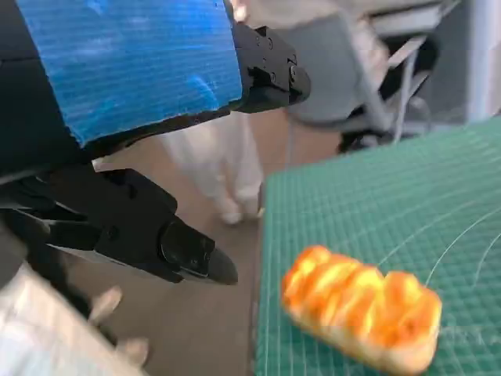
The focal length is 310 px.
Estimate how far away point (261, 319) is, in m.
0.266
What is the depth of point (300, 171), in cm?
43.3
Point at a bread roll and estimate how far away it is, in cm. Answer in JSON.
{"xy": [380, 319], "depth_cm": 19.0}
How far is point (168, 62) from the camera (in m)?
0.061
